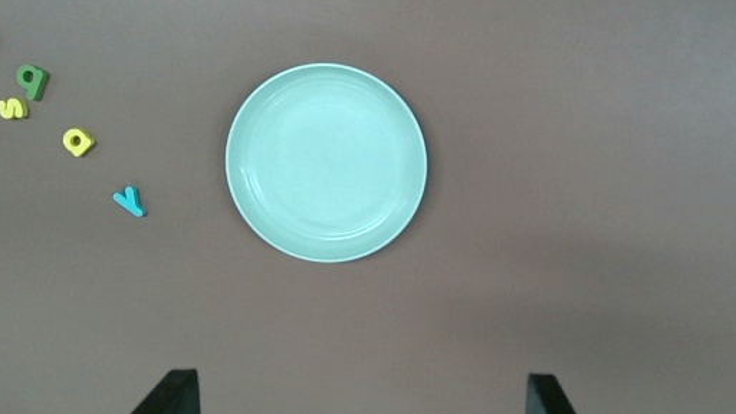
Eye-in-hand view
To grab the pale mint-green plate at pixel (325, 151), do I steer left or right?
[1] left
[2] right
1
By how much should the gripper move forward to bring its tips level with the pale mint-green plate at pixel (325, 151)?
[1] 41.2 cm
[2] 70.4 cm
1
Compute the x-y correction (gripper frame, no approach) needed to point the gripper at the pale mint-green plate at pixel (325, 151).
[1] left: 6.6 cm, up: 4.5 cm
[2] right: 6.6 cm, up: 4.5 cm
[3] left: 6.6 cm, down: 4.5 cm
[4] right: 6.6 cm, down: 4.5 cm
1
